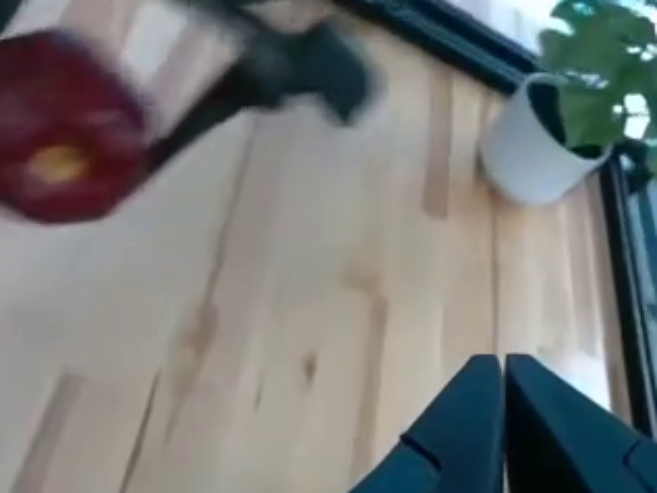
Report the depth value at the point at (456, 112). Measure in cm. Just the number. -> 63.1
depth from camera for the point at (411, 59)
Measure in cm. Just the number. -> 64.6
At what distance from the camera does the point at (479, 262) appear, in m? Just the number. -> 0.535
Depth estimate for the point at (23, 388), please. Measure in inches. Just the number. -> 13.9
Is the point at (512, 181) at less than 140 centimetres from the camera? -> yes
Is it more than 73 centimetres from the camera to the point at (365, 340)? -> no
